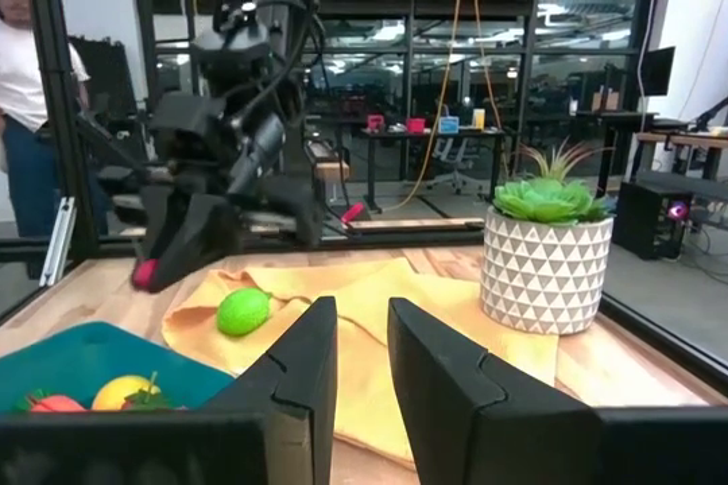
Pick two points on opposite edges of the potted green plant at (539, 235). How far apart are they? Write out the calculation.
True size ≈ 12.9 cm
Endpoints: (485, 229), (609, 244)
Size in the image = √((609 − 485)² + (244 − 229)²) = 125 px
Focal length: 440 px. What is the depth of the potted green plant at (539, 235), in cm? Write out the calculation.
Distance from the camera = focal length × true size / size in the image = 440 × 12.9 / 125 = 45.4 cm
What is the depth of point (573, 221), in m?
0.455
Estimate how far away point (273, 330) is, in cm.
47.9
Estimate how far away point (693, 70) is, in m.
3.547
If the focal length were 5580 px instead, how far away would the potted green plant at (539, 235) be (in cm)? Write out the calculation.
Distance from the camera = focal length × true size / size in the image = 5580 × 12.9 / 125 = 575.9 cm
